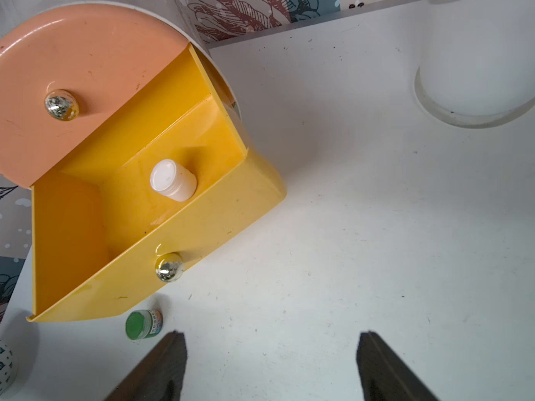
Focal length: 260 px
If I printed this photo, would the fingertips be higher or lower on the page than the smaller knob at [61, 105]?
lower
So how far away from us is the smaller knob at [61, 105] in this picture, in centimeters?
20.6
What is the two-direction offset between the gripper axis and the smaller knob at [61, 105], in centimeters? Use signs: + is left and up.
(16.7, 5.7)
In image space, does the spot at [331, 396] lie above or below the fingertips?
below
